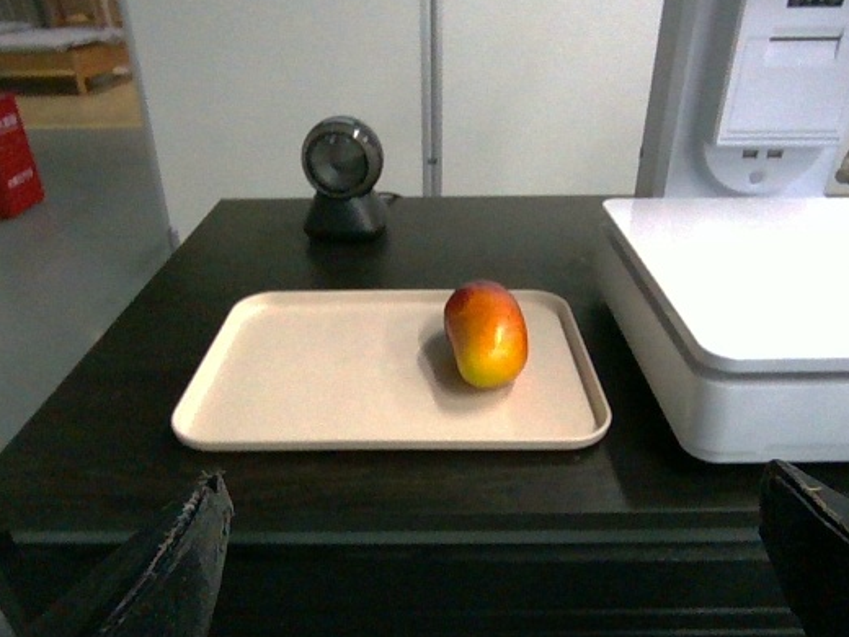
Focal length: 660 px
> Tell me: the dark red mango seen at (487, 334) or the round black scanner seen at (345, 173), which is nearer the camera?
That's the dark red mango.
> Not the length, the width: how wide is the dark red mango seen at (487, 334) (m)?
Close to 0.057 meters.
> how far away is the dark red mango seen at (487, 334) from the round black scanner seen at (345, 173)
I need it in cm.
~35.0 centimeters
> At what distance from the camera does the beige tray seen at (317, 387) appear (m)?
About 0.497 meters from the camera.
